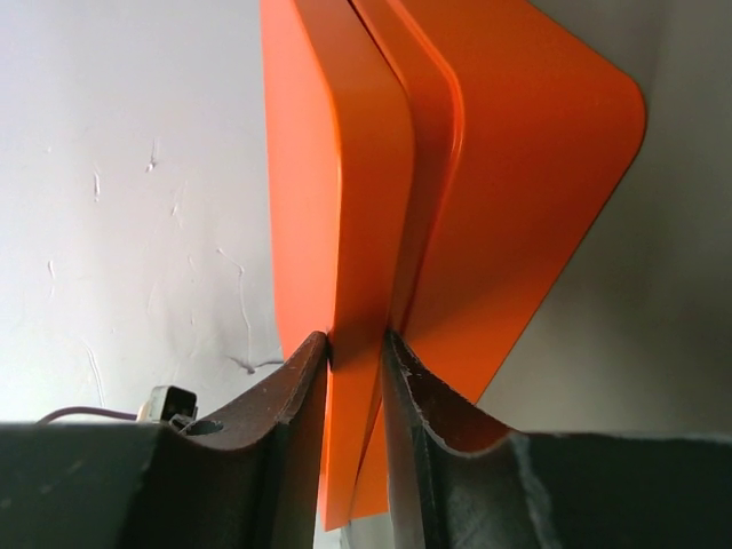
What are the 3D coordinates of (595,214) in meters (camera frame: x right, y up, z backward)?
(0.064, 0.018, -0.125)

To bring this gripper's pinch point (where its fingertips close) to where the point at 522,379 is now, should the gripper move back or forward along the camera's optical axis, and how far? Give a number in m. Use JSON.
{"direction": "forward", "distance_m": 0.020}

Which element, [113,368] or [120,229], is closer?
[120,229]

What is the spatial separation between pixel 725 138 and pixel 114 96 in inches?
19.89

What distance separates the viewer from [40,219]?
1.516 ft

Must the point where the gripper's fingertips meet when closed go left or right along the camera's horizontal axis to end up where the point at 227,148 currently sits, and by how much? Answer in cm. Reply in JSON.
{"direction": "left", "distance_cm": 14.7}

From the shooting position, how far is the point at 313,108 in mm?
108

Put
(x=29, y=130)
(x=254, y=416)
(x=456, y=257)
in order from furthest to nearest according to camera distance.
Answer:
1. (x=29, y=130)
2. (x=456, y=257)
3. (x=254, y=416)

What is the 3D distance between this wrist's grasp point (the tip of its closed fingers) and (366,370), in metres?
0.01

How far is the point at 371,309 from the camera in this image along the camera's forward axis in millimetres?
122

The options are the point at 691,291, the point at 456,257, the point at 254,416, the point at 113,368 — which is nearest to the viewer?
the point at 254,416

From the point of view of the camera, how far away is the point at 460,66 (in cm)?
9.7

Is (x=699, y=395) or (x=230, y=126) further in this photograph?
(x=230, y=126)

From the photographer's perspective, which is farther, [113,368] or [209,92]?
[113,368]

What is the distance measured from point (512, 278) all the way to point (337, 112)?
78mm

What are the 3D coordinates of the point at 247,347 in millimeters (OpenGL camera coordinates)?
(-148, -86, -560)

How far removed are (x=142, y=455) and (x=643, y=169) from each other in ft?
0.40

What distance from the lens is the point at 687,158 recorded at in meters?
0.10

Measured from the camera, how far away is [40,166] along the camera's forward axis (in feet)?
1.47

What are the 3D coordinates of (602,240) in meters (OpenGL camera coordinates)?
(0.066, 0.010, -0.124)

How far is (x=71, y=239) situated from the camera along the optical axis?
47.5 cm

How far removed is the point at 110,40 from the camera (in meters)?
0.43

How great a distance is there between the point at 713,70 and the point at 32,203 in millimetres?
553

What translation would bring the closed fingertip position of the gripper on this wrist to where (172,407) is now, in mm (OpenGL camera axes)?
(-187, -107, -289)

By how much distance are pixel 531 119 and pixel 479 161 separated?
14 mm

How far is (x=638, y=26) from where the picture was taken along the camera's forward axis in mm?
107

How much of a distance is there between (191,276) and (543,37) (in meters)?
0.47
